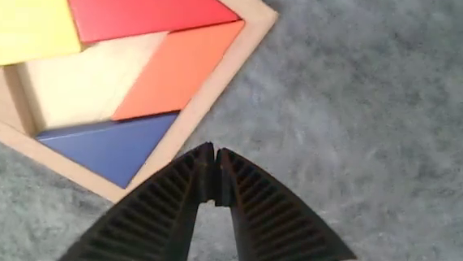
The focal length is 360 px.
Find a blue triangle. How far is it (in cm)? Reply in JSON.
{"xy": [112, 149], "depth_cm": 17.4}
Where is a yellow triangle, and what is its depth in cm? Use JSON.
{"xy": [23, 16], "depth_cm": 15.3}
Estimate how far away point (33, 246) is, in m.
0.20
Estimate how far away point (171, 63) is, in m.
0.16
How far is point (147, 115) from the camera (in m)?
0.17
